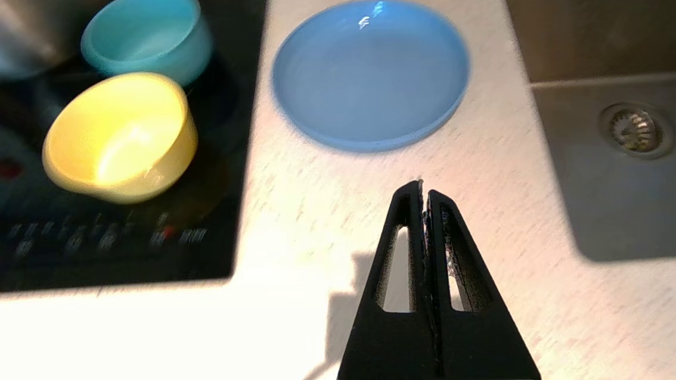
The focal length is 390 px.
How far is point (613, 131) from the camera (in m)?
0.631
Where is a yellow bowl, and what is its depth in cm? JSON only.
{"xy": [120, 137], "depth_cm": 38.2}
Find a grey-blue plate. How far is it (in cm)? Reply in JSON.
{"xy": [371, 72], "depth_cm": 42.2}
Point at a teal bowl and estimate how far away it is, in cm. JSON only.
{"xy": [148, 37], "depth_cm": 43.3}
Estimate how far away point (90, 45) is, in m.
0.392
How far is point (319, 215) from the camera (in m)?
0.349
